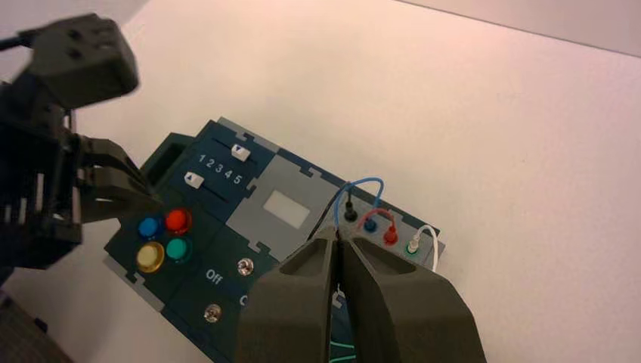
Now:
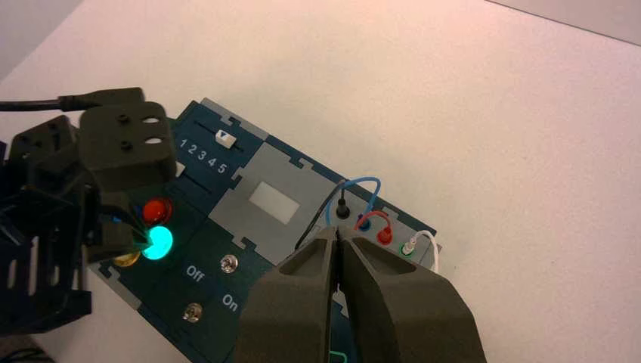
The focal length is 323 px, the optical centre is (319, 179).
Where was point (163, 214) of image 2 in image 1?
[184, 223]
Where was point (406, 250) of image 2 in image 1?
[411, 248]
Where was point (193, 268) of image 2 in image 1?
[212, 272]
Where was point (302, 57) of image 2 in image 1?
[309, 77]
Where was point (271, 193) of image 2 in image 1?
[283, 200]
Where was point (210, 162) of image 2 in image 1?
[226, 174]
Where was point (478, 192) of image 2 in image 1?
[480, 196]
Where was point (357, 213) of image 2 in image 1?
[363, 215]
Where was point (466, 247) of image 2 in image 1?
[471, 249]
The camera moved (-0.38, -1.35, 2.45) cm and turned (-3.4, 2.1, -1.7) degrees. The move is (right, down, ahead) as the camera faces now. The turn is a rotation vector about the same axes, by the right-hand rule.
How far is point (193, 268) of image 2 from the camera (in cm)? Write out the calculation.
Match in image 1: (212, 272)
Lens distortion: small
Without the rotation = (212, 272) rotated by (3.4, -2.1, 1.7) degrees = (198, 249)
Shift in y = 249 − 268 = -19 px
Pixels from centre = 249 − 179 = 70 px
Depth = (focal length × move down − pixels from centre × move ahead) ÷ shift = (323 × (-1.35) − 70 × 2.45) ÷ (-19) = (-436.05 − 171.5) ÷ (-19) = -607.55 ÷ (-19) = 32.0 cm
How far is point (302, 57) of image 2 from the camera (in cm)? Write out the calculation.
Match in image 1: (309, 77)
Lens distortion: small
Without the rotation = (309, 77) rotated by (3.4, -2.1, 1.7) degrees = (300, 55)
Shift in x = 300 − 302 = -2 px, too small to triangulate
Estimated depth ≈ 49.8 cm
